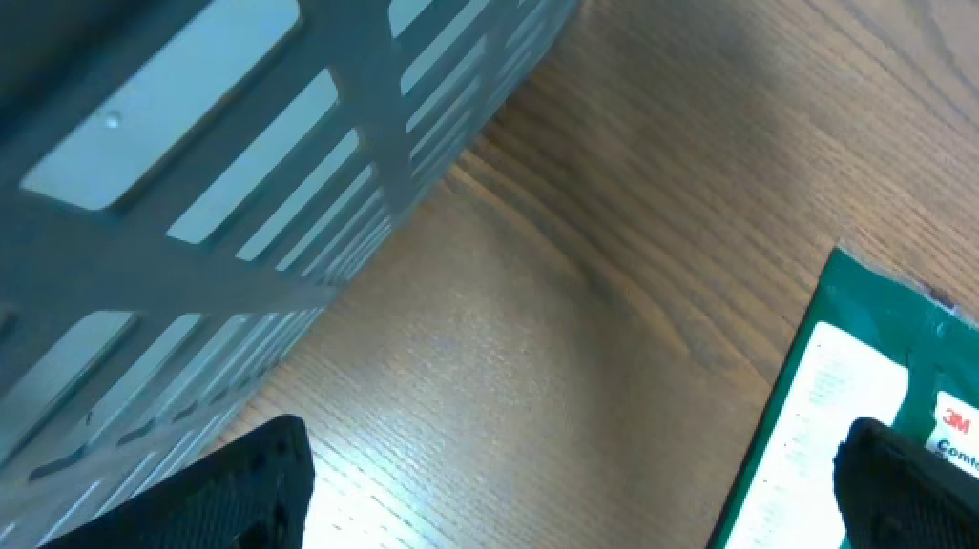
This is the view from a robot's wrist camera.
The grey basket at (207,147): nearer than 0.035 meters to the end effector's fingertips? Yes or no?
no
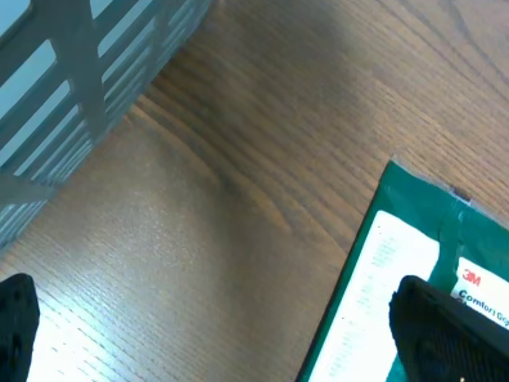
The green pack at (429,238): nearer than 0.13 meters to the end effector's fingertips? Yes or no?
no
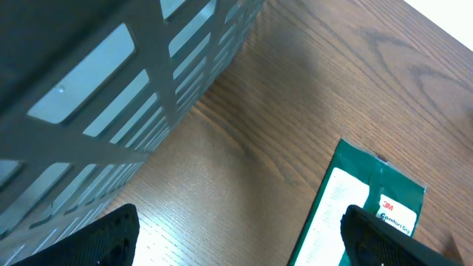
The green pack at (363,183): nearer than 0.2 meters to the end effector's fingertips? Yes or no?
no
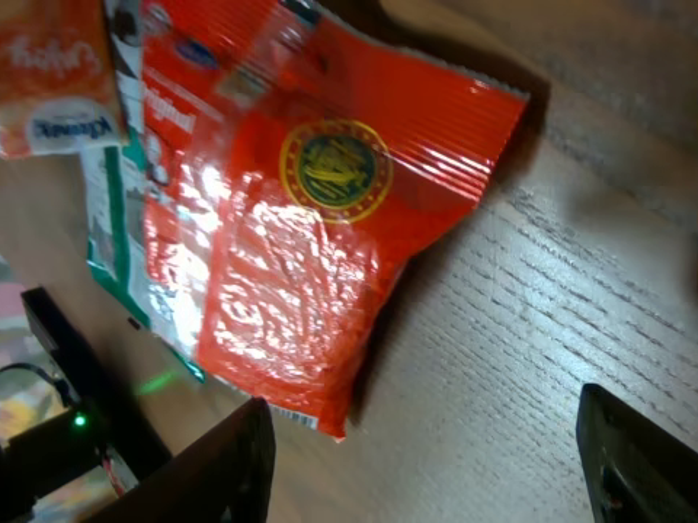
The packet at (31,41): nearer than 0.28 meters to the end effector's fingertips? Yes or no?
yes
